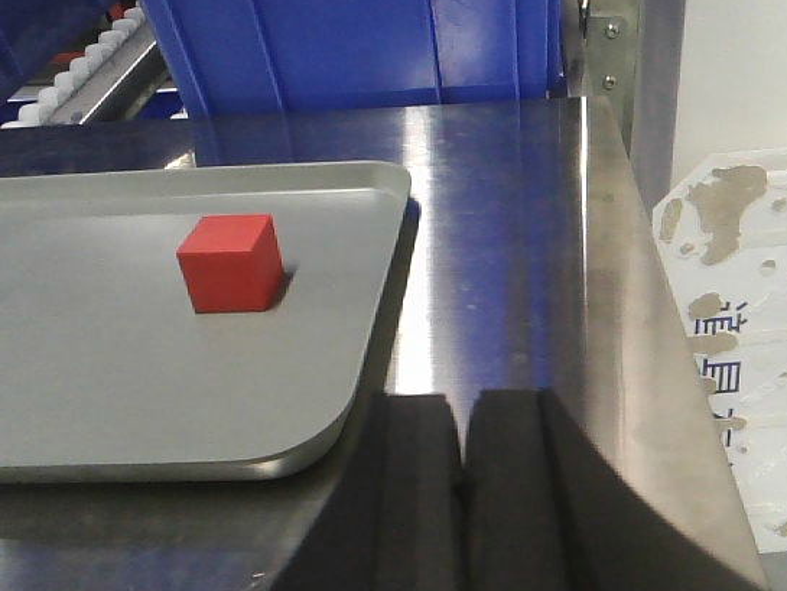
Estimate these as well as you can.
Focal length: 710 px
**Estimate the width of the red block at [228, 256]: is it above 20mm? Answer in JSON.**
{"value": true}

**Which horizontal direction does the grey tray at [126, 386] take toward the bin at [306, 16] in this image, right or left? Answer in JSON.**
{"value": "right"}

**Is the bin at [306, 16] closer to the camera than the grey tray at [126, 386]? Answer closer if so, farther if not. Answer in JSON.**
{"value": "farther"}

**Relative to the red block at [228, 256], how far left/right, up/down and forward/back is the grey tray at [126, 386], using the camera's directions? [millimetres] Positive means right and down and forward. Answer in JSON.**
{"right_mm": -41, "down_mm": 57, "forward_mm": -12}

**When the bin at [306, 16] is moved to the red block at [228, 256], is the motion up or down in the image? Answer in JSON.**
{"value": "down"}

